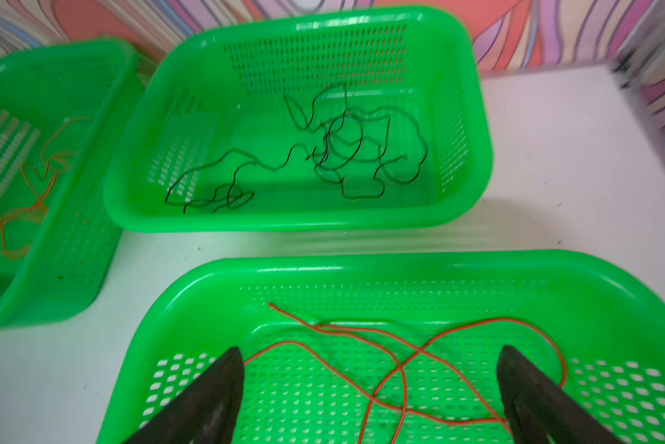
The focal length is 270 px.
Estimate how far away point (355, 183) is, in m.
0.339
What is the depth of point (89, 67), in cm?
39.4
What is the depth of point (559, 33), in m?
0.373
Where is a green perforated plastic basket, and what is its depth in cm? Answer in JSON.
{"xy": [65, 82], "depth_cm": 41.2}
